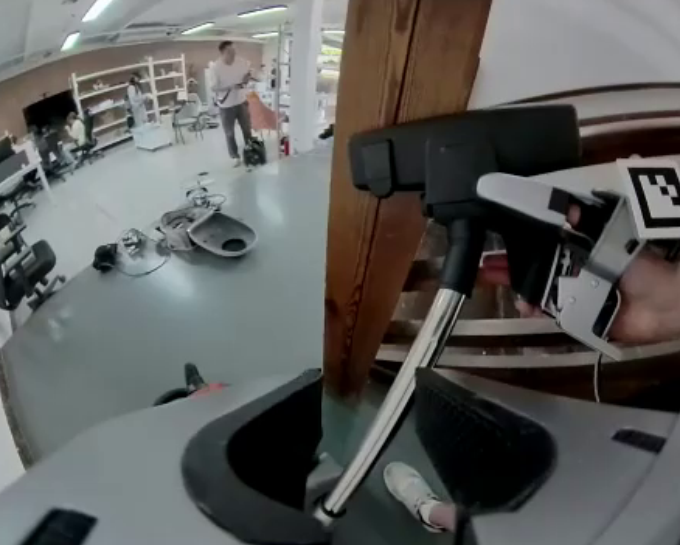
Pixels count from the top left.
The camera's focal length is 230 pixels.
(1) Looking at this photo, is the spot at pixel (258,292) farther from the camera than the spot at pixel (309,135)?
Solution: no
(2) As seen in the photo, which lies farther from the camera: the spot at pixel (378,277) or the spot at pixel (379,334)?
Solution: the spot at pixel (379,334)
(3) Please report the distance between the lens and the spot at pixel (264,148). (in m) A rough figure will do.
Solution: 2.9 metres
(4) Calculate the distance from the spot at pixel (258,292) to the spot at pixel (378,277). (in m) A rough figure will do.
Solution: 1.0 metres
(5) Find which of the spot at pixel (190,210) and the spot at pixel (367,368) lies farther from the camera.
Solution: the spot at pixel (190,210)
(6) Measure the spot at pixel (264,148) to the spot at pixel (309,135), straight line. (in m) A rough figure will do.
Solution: 0.6 metres
